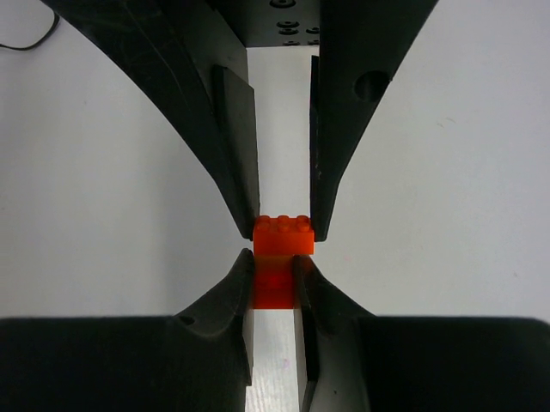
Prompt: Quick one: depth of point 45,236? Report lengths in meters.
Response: 0.291 m.

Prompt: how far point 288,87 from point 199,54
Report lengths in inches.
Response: 11.6 in.

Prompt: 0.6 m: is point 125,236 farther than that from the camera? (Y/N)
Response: N.

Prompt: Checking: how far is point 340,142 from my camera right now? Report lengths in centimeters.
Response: 10.0 cm.

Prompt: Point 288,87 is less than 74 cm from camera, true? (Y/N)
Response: Y.

